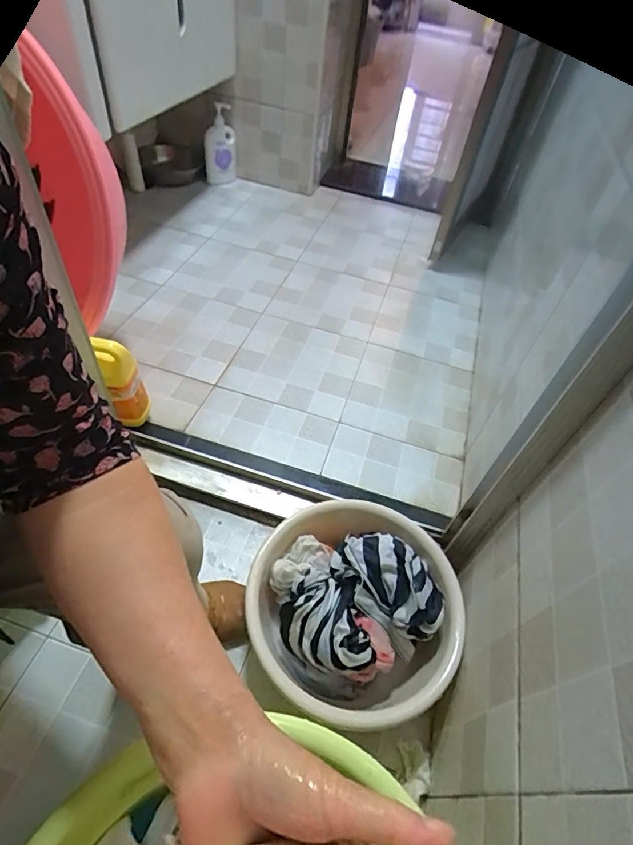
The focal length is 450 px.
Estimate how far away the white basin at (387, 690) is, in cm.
69.1
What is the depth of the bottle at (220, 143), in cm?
163.0
